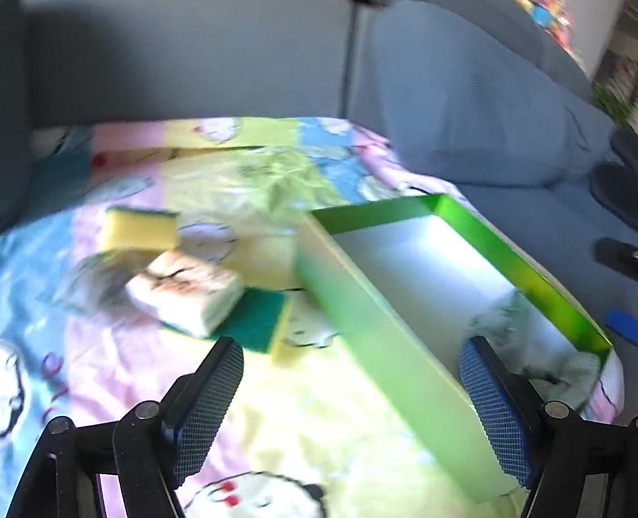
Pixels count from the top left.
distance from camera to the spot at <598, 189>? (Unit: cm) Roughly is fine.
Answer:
101
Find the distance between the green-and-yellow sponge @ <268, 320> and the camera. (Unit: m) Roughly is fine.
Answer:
0.25
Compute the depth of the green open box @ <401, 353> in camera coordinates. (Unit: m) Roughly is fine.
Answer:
0.22
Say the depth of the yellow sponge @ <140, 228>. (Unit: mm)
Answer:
238
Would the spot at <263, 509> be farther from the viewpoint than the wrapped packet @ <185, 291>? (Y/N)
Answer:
N
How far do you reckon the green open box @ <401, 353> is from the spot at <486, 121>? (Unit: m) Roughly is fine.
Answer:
0.55
